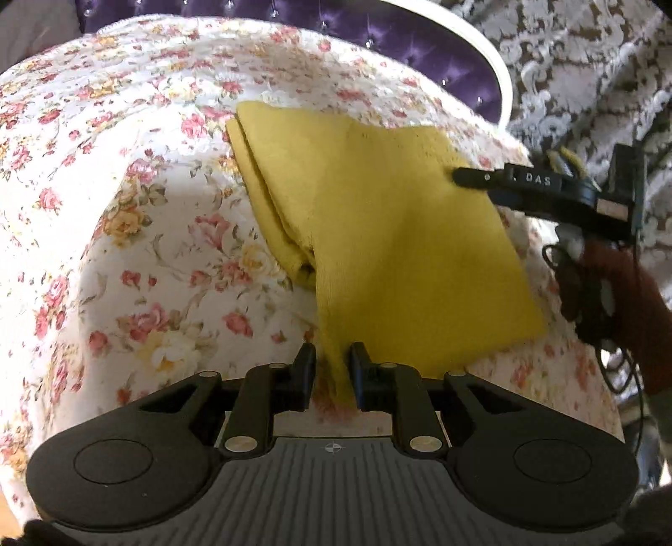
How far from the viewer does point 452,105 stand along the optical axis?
0.531 metres

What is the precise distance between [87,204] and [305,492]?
0.236 m

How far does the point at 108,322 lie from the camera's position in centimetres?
12.1

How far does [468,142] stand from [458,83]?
0.213 metres

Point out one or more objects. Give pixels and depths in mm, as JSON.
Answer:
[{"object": "folded yellow knit garment", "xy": [378, 235], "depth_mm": 189}]

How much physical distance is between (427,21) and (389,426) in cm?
68.6

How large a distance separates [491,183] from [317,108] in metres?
0.191

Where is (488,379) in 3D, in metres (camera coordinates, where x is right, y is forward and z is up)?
(0.105, 0.184, -0.066)

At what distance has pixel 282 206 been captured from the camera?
17.8 cm

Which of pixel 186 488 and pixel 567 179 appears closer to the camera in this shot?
pixel 186 488

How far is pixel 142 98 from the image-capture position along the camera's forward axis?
21.4 cm

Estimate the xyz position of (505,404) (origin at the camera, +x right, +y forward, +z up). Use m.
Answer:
(0.049, 0.074, -0.035)

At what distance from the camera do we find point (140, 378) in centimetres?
11.2

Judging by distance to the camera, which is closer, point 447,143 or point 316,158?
point 316,158

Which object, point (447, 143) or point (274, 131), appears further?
point (447, 143)

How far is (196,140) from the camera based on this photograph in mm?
207

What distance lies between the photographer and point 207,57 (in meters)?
0.288

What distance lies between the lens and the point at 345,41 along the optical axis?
0.471 m
